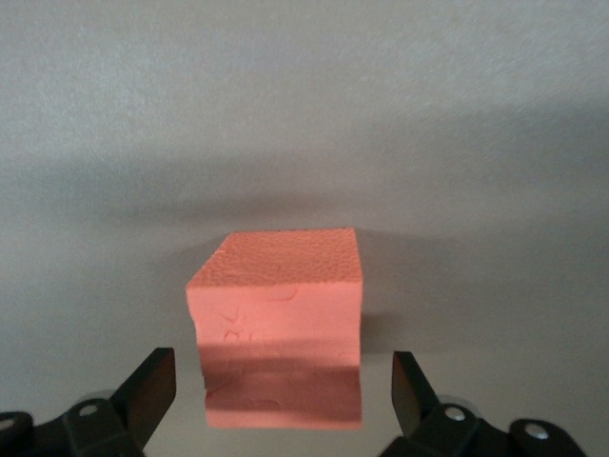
Ignore everything else; how wide is the orange block at 279,318? Tell me briefly. -> I'd estimate 5.5 cm.
how long is the orange block at 279,318 actually, not in the image
Tell me briefly. -> It comes to about 8.0 cm.
At what distance from the camera does the orange block at 279,318 appear? Tell me briefly. -> 11.9 cm or so.
